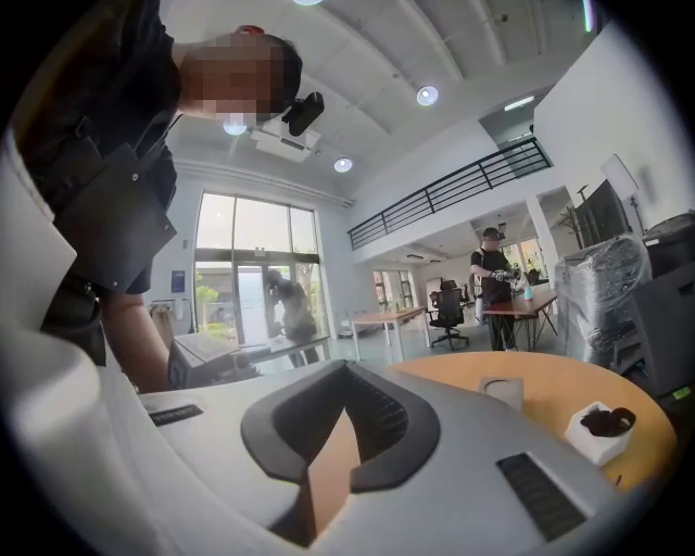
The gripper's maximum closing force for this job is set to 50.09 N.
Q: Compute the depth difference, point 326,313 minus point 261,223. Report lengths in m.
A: Point 326,313 is farther by 0.95 m.
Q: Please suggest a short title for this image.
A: Gripper's view of a bright workspace
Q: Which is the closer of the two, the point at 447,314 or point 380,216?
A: The point at 447,314, it seems.
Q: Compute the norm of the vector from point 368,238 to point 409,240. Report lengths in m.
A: About 1.80 m, straight-line.
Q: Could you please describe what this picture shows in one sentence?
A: A wide-angle view from a gripper shows a bright, high-ceilinged room with large windows, several people, tables and an upper-level railing, with a round wooden table close by.
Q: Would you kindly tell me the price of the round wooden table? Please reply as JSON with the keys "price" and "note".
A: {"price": null, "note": "The price of the table can't be told from the photo."}
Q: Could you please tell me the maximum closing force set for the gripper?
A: 50.09 N
